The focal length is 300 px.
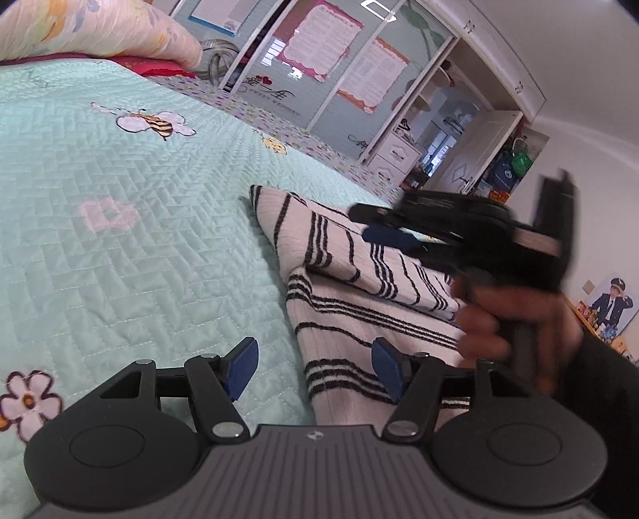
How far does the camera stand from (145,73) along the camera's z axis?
692 millimetres

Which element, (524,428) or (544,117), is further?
(544,117)

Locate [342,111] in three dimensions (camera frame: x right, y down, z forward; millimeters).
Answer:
(226, -1281, 2143)

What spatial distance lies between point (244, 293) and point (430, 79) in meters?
2.928

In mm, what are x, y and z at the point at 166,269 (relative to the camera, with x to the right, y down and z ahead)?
(-98, -1, 180)

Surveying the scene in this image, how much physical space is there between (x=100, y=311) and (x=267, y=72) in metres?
2.311

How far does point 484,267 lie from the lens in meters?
0.174

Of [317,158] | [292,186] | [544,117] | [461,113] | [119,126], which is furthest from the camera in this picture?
[461,113]

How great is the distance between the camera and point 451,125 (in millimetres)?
2884

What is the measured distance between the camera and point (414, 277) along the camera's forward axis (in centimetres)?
37.4

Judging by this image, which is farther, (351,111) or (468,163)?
(468,163)

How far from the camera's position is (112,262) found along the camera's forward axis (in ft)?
0.502

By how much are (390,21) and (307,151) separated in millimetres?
1870

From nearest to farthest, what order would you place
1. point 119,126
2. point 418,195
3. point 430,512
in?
point 430,512, point 418,195, point 119,126

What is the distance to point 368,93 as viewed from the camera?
2.076 meters

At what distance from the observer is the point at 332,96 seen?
2.051 meters

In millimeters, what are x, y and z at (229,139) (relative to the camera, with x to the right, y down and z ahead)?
(-158, -244, 500)

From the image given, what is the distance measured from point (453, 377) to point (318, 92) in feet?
7.867

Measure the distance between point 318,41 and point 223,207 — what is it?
2220mm

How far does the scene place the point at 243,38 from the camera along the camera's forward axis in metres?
1.649

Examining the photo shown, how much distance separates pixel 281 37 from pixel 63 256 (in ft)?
7.651

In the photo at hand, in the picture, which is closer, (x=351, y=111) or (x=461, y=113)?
(x=351, y=111)

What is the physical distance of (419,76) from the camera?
201.6cm
